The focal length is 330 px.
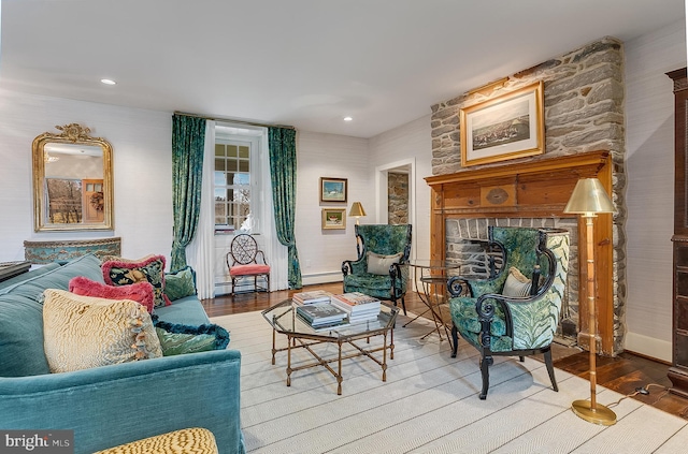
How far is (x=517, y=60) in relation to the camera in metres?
3.32

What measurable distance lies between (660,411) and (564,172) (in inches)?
78.8

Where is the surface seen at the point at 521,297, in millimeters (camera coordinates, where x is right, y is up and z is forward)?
(1214, -484, 2244)

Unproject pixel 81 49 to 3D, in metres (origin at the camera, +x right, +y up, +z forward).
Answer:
(-2.43, 1.64, 3.04)

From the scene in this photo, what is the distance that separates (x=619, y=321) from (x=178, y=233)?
528 cm

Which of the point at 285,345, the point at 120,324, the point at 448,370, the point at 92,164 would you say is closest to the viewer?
the point at 120,324

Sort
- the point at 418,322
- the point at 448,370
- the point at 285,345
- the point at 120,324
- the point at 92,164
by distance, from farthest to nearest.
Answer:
the point at 92,164, the point at 418,322, the point at 285,345, the point at 448,370, the point at 120,324

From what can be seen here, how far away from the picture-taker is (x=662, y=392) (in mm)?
2223

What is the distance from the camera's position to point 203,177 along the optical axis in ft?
16.5

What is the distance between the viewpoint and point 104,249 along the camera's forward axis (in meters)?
4.22

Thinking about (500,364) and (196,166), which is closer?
(500,364)

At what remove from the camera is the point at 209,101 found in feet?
14.3

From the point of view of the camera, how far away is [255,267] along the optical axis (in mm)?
5090

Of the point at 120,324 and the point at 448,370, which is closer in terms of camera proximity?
the point at 120,324

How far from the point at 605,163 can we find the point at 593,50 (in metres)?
1.04

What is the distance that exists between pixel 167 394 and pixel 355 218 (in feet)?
17.6

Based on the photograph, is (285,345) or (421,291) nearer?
(285,345)

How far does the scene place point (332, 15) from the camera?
8.38 feet

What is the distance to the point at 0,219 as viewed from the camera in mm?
3992

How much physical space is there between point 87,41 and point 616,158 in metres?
4.73

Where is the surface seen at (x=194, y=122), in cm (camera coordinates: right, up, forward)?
(-224, 156, 491)

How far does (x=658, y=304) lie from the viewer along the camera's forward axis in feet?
9.09

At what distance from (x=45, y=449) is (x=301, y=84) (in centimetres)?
373
